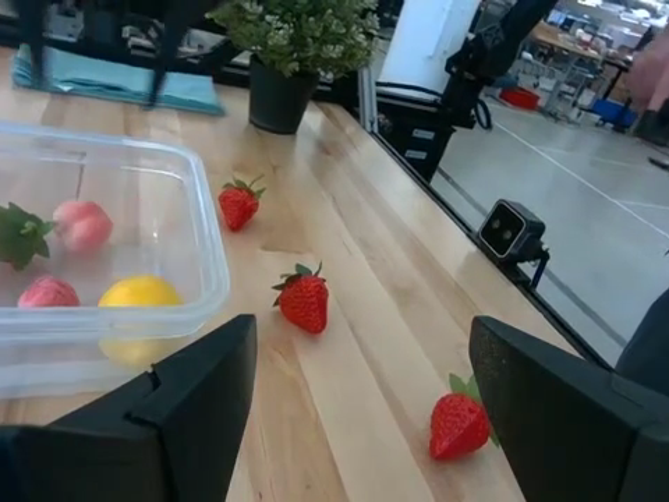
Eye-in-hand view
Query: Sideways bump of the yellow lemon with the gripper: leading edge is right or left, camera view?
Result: left
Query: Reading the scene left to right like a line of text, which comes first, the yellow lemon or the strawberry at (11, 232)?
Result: the strawberry
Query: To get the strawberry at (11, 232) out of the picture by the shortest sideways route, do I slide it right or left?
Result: left
